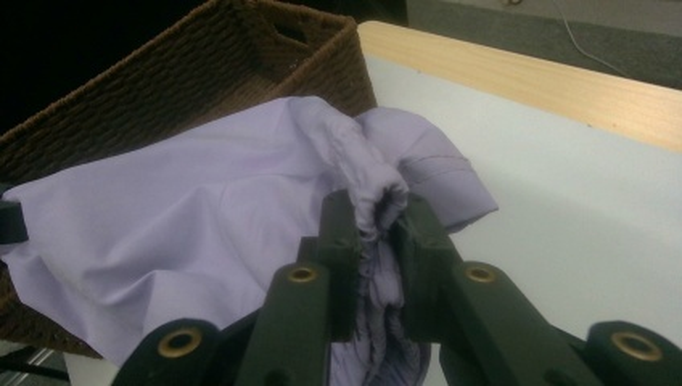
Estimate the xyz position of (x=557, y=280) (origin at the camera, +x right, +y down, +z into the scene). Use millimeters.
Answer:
(160, 65, 257)

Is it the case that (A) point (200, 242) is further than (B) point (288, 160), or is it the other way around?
(B) point (288, 160)

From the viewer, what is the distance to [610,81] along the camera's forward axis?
1.222ft

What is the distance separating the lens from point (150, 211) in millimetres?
166

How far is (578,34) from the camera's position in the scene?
4.431 feet

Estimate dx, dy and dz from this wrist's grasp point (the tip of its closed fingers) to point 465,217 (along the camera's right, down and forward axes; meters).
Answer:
(0.035, 0.002, 0.011)

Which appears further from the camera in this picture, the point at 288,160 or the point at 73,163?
the point at 73,163

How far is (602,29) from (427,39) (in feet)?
4.133

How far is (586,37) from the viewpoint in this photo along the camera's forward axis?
1327 mm

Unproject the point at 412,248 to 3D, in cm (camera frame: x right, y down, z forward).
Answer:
(1.6, 1.2, 7.8)

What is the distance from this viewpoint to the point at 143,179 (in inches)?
7.04

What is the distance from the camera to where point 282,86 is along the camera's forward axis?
0.986ft

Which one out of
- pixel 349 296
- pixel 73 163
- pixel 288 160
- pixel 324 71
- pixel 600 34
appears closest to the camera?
pixel 349 296

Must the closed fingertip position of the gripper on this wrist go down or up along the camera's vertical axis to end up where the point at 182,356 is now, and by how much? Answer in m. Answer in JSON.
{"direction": "down", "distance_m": 0.019}

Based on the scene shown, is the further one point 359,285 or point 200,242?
point 200,242

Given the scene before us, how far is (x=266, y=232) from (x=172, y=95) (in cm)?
44.4

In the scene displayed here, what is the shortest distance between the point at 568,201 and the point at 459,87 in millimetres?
182

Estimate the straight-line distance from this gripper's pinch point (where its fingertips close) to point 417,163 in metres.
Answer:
0.031

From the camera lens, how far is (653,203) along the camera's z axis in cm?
26.8

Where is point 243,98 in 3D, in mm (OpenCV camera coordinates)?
(-143, -139, 515)

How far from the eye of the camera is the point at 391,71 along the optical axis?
0.458 meters

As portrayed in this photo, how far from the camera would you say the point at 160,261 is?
14.7cm

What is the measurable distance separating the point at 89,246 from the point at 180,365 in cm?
13.9

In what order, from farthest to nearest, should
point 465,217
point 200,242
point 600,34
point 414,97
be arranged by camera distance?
1. point 600,34
2. point 414,97
3. point 200,242
4. point 465,217

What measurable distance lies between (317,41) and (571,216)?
29.9 cm

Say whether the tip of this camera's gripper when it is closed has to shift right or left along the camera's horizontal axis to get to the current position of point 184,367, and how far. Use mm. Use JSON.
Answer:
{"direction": "left", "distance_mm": 32}

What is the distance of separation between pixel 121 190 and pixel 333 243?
149 mm
